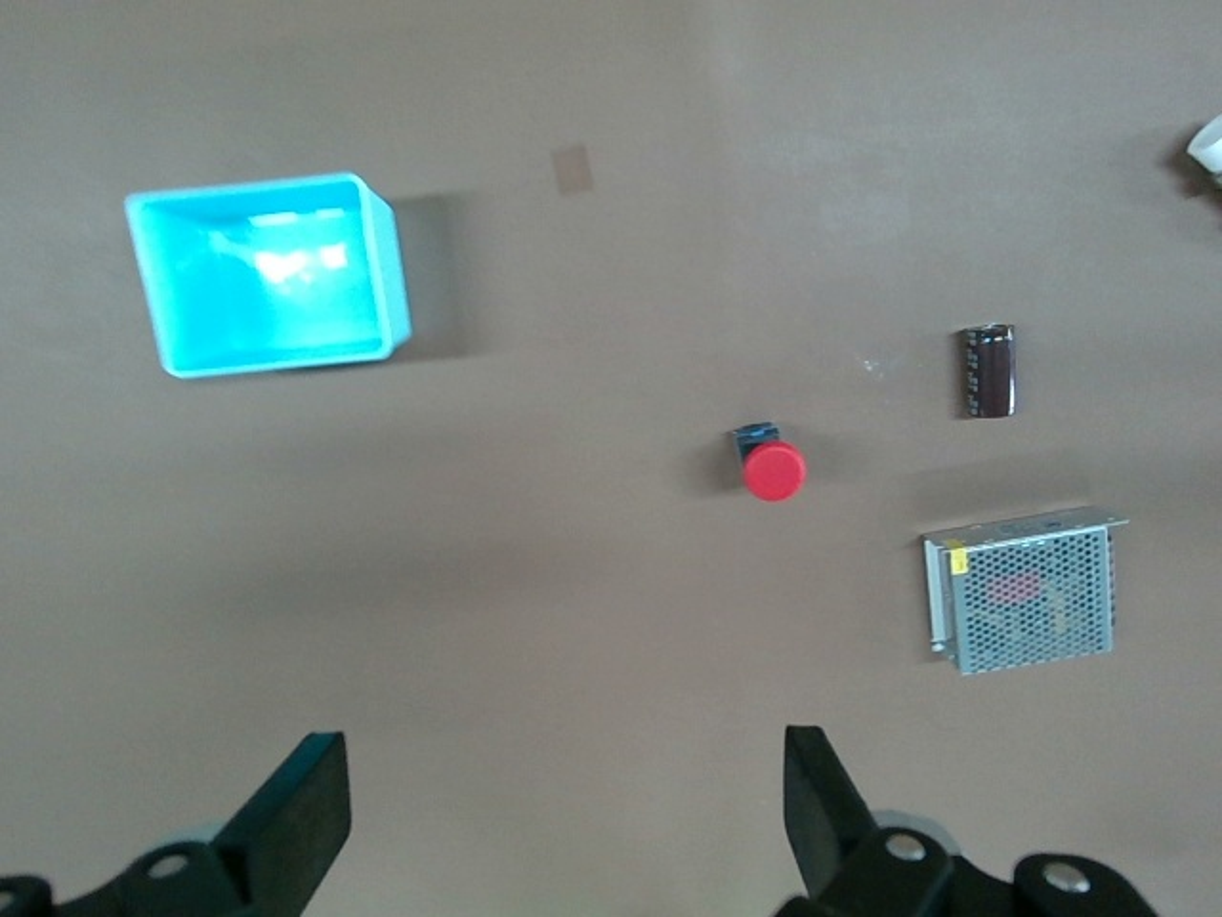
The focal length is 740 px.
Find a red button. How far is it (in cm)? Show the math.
Location: (774, 469)
Edge pixels: (743, 471), (804, 471)
Size in the image = 804 - 743 = 61 px
Physical size ~ 3.8 cm
Depth = focal length * physical size / size in the image = 740 * 3.8 / 61 = 46.1 cm
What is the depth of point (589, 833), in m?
0.611
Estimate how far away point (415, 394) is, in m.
0.530
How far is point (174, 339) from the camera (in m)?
0.462
